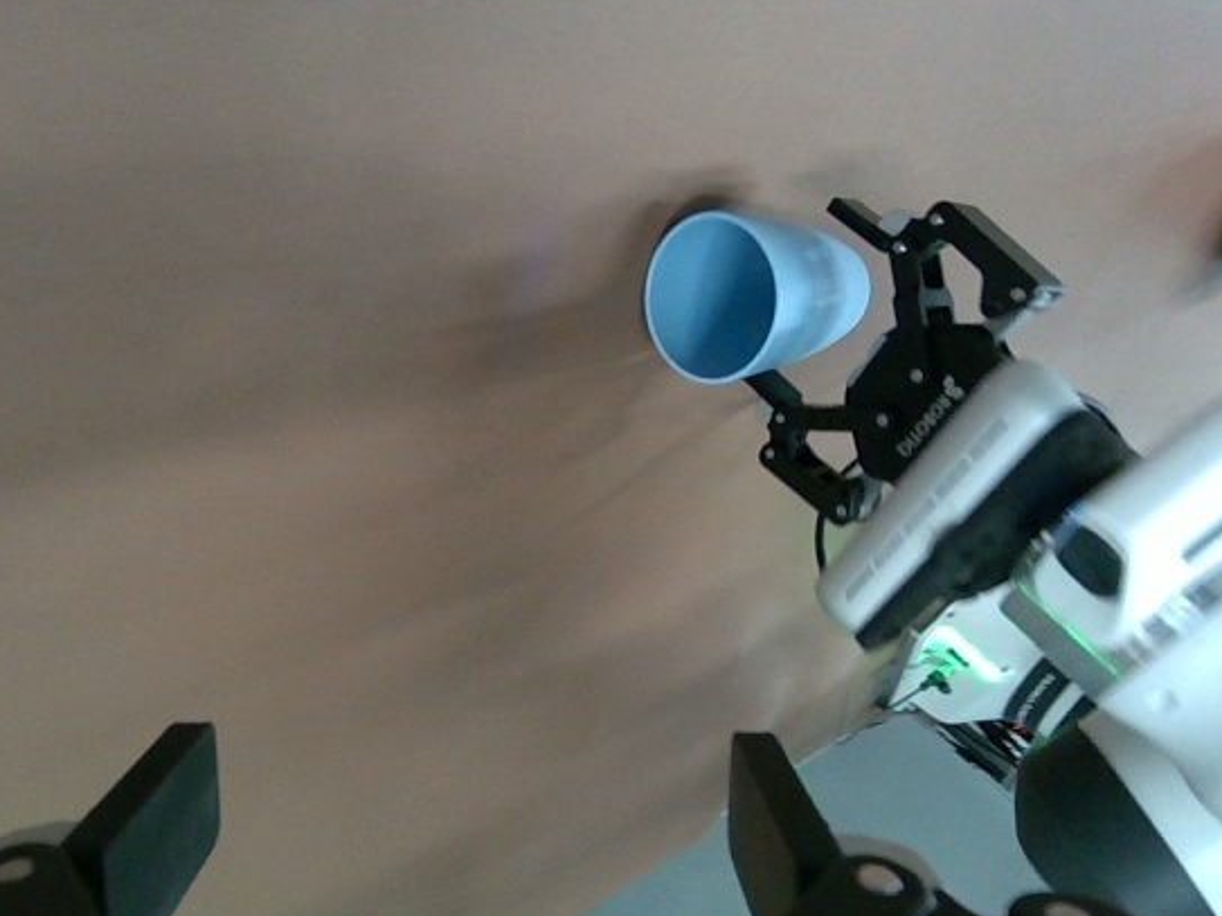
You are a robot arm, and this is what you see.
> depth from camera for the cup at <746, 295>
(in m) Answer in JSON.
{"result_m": 0.451}
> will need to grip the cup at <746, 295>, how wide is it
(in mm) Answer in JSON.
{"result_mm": 72}
